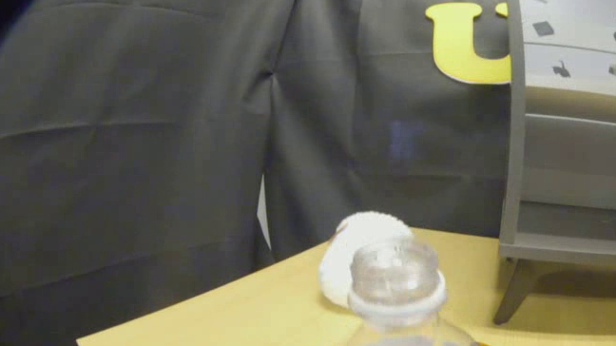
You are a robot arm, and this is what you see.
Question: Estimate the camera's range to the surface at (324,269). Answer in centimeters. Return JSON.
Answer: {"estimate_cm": 43.2}

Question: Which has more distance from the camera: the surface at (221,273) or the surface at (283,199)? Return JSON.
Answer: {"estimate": "surface at (283,199)"}

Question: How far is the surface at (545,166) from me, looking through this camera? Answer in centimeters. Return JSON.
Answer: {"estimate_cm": 46.0}

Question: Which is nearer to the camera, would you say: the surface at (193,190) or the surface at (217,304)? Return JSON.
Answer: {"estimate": "surface at (217,304)"}

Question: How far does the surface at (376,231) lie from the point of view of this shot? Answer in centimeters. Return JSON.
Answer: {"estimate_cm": 45.5}

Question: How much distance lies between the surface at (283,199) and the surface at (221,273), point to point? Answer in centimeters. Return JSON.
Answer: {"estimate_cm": 37.9}

